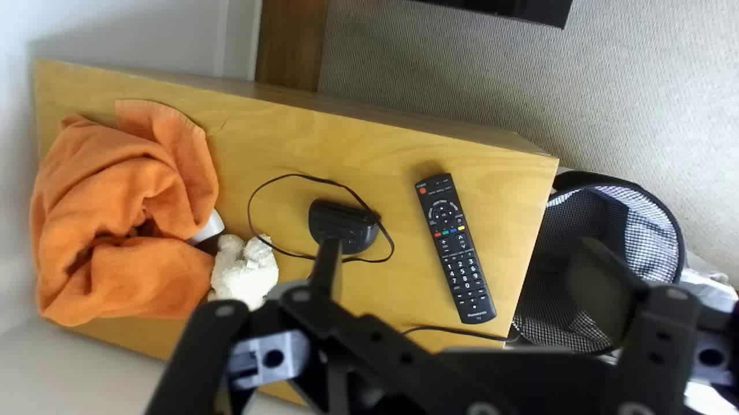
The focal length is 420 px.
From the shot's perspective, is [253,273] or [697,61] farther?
[697,61]

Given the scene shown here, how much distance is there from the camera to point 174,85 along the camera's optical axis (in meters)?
0.615

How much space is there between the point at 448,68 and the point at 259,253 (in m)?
0.881

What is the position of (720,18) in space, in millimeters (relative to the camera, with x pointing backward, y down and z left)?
(-1076, -486, -885)

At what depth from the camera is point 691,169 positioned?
46.08 inches

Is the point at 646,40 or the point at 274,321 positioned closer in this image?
the point at 274,321

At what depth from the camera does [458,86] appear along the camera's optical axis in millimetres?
1249

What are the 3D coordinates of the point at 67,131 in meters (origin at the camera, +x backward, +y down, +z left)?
(-0.582, -0.107, 0.416)

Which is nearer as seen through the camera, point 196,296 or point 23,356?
point 196,296

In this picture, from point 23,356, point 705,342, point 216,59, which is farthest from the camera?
point 216,59

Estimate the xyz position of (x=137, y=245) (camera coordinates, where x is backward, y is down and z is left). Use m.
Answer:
(-0.564, 0.049, 0.311)

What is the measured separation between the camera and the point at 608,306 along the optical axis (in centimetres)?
13.5

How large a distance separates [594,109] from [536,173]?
0.809m

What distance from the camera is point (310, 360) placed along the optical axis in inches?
4.60

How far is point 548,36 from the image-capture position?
1.164 m

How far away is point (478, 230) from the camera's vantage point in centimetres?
57.0

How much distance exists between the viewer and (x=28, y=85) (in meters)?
0.646

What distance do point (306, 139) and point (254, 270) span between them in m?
0.199

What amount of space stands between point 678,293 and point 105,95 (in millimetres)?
745

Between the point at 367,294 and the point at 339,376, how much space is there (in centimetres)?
54.5

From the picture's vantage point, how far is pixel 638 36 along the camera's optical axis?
3.678 feet

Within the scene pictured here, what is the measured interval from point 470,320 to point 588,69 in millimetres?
921

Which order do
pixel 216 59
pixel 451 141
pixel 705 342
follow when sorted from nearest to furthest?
1. pixel 705 342
2. pixel 451 141
3. pixel 216 59
